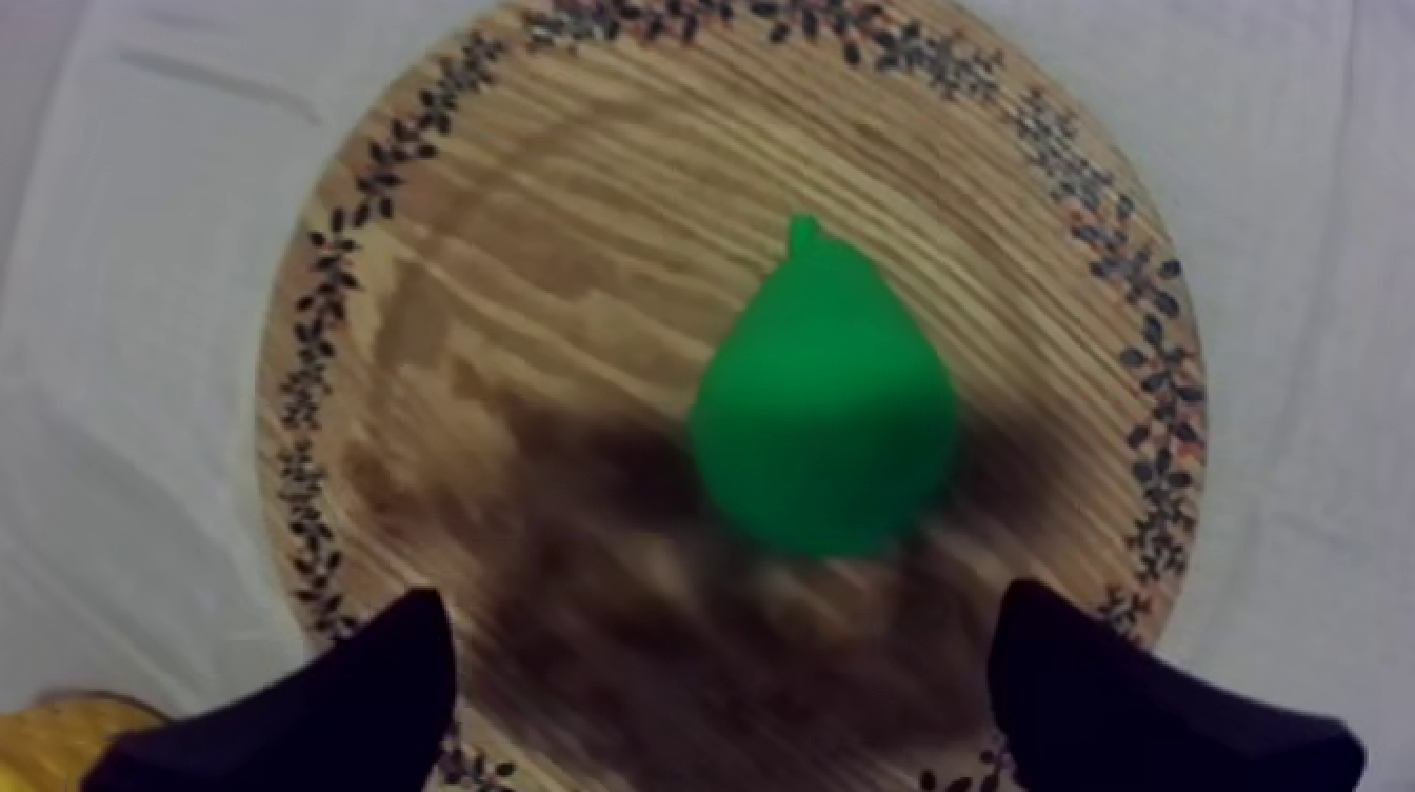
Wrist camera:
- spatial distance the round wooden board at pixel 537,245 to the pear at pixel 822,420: 12 centimeters
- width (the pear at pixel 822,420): 7 centimeters
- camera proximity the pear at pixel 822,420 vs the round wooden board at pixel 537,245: the pear
